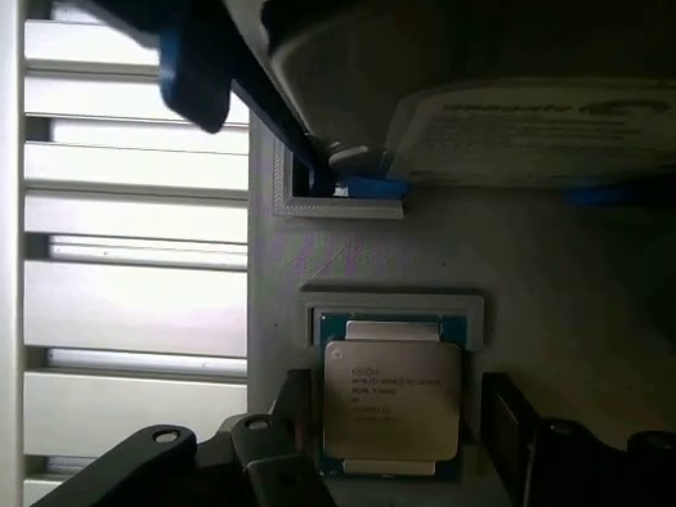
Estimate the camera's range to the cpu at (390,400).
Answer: In this image, the depth of the cpu at (390,400) is roughly 15.6 cm.
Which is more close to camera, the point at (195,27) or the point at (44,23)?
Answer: Of the point at (195,27) and the point at (44,23), the camera is closer to the point at (195,27).
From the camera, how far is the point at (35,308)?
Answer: The point at (35,308) has a depth from the camera of 17.9 cm.
